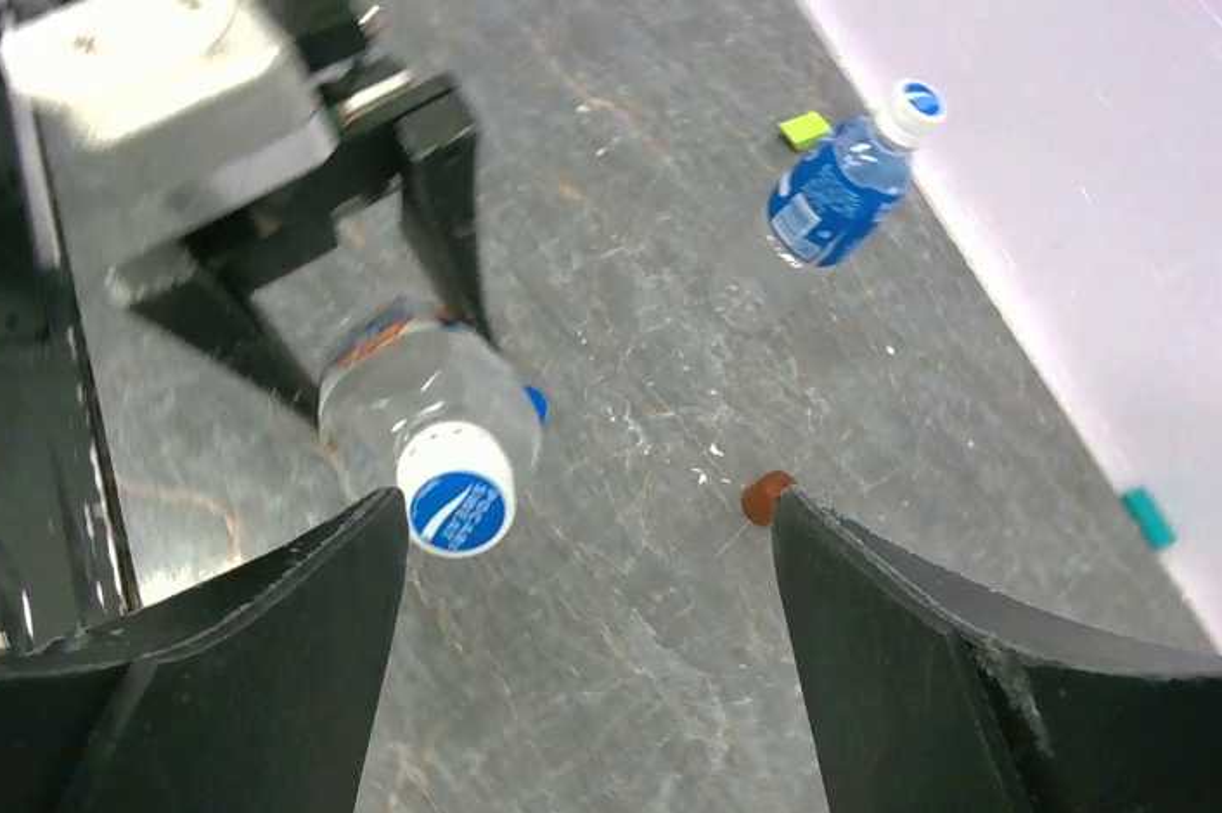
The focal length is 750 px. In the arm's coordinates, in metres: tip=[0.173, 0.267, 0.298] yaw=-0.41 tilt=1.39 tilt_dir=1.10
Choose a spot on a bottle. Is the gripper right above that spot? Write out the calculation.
Bottle: pixel (842, 189)
Going straight down, the gripper lands at: (417, 693)
Offset right in the picture ≈ 0.193 m
Offset up in the picture ≈ 0.266 m
Picture right, in the arm's axes = (cos(yaw), sin(yaw)) = (cos(-0.41), sin(-0.41)) = (0.917, -0.399)
Picture up, in the arm's axes = (-sin(yaw), cos(yaw)) = (0.399, 0.917)
Move = offset right × picture right + offset up × picture up = 0.193 × (0.917, -0.399) + 0.266 × (0.399, 0.917) = (0.283, 0.167) m
New position = tip + move = (0.173, 0.267) + (0.283, 0.167) = (0.456, 0.434) m
Length of the move = √(0.283² + 0.167²) = 0.329 m
Lined up (within 0.02 m)? 0.329 ≥ 0.02, so no
